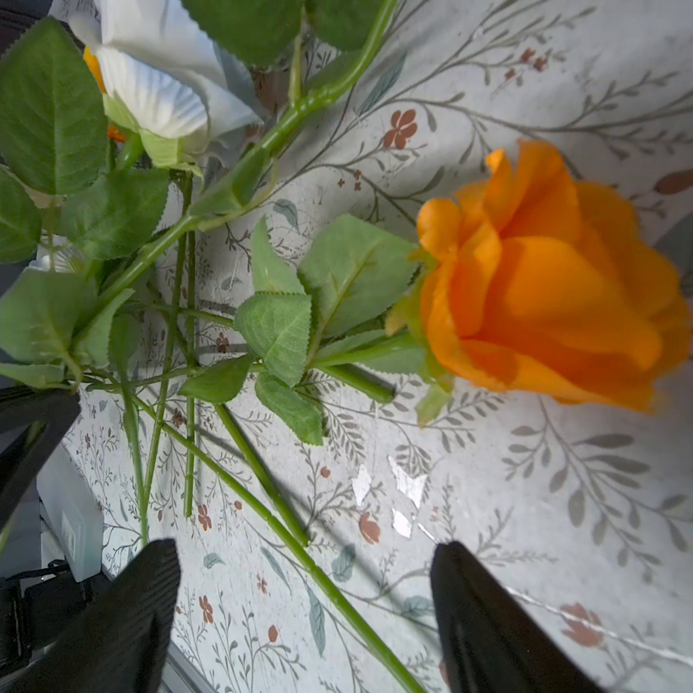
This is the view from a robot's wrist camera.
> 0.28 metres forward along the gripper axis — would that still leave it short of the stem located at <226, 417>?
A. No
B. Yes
A
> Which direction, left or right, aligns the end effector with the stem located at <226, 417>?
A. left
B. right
A
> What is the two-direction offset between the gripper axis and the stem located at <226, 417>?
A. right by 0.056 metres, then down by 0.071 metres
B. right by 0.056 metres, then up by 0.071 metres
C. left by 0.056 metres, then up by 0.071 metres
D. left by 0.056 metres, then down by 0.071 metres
D
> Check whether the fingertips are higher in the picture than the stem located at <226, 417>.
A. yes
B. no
B
